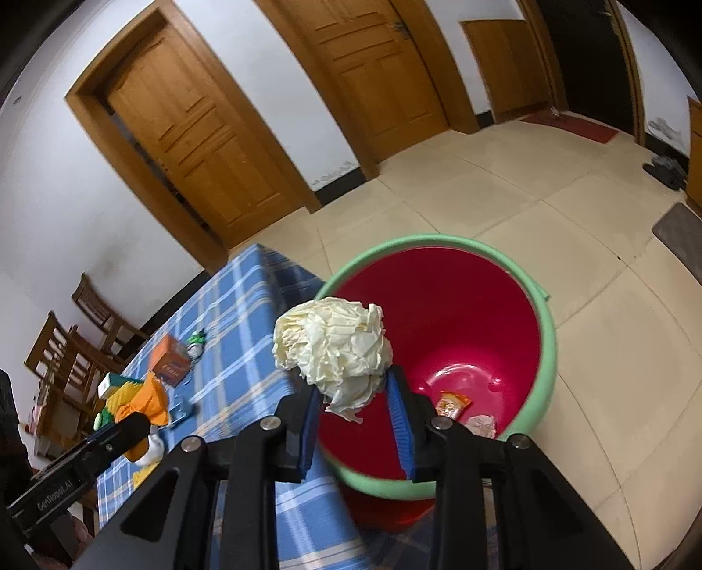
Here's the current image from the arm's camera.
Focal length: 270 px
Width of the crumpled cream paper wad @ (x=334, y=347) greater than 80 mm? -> Nope
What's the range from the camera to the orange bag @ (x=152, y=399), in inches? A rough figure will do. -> 5 in
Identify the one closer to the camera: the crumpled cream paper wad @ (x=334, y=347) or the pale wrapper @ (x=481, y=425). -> The crumpled cream paper wad
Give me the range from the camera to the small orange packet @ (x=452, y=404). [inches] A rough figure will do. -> 15 in
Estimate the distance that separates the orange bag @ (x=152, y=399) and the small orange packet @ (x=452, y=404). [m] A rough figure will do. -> 0.38 m
